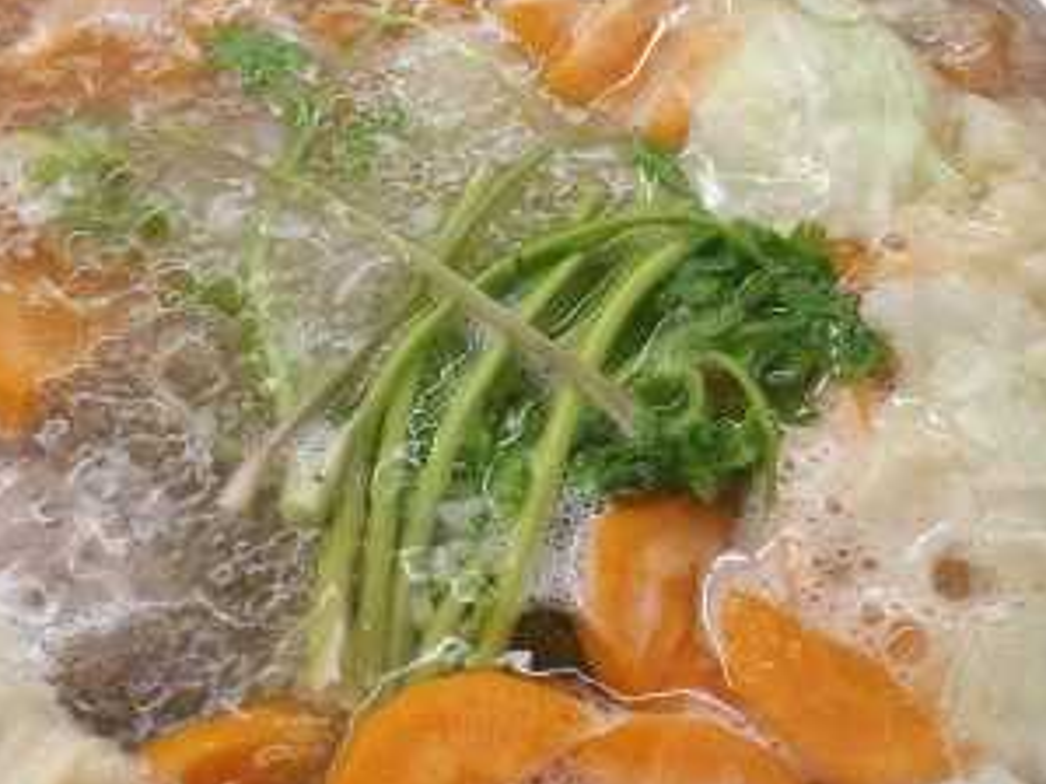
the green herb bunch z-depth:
14.6 inches
